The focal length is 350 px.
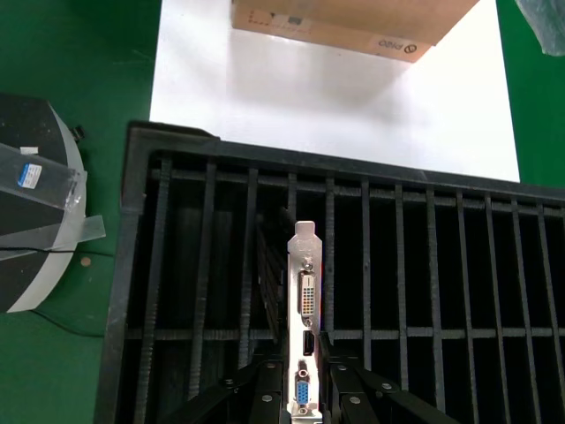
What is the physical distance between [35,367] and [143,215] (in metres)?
0.968

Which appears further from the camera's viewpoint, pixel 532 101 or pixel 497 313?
pixel 532 101

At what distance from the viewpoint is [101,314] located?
1002 millimetres

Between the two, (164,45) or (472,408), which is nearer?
(472,408)

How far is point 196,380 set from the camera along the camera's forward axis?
0.284 m

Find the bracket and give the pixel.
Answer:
(305, 300)

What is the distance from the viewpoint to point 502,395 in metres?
0.352

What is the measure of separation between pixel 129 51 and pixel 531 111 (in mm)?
1225

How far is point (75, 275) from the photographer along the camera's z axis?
39.50 inches

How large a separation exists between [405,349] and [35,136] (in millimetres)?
912

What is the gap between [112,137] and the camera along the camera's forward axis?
1.092 meters

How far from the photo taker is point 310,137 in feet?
1.630

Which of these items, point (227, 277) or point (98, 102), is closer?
point (227, 277)

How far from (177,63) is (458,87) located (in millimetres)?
458

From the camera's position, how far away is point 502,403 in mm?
351

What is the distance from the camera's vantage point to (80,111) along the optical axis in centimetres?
108.4

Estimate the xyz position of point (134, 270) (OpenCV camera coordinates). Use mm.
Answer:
(-117, 44, 270)

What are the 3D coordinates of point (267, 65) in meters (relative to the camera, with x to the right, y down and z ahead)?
(-0.025, -0.215, 0.499)
